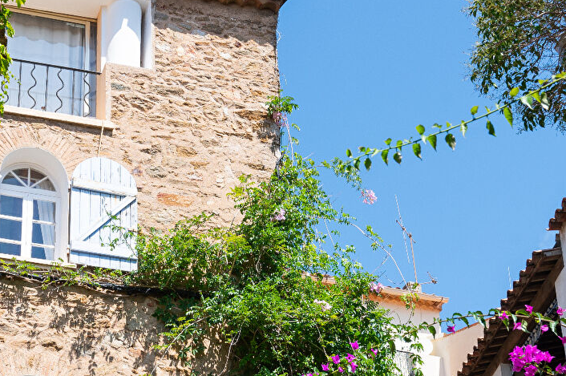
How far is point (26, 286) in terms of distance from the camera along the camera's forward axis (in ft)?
40.1

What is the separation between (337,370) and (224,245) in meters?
1.76

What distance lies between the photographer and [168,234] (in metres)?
13.2

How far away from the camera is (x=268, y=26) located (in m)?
15.3

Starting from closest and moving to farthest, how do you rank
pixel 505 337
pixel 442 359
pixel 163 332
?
pixel 163 332, pixel 505 337, pixel 442 359

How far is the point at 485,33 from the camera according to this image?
11467 millimetres

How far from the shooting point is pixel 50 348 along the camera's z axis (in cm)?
1201

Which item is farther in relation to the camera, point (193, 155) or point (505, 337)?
point (505, 337)

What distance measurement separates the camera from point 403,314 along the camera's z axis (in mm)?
21415

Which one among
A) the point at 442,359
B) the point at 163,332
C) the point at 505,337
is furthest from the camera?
the point at 442,359

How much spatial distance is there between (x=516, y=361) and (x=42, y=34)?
28.0 ft

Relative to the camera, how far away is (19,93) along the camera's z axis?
544 inches

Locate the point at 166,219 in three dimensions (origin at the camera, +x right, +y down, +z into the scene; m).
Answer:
(-1.25, 0.33, 13.43)

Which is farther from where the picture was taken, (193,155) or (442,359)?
(442,359)

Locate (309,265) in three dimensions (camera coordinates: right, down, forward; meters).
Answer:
(0.28, 0.82, 13.24)

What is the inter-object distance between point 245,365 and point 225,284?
33.9 inches

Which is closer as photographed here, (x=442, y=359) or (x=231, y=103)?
(x=231, y=103)

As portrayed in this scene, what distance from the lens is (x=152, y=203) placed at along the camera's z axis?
1350 cm

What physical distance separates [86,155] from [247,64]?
8.20 ft

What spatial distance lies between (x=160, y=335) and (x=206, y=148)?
2.51 metres

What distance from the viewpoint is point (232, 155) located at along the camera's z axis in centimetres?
1416

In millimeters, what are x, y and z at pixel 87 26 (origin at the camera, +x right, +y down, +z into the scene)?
(-2298, -1907, 14770)

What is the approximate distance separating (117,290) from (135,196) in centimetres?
129
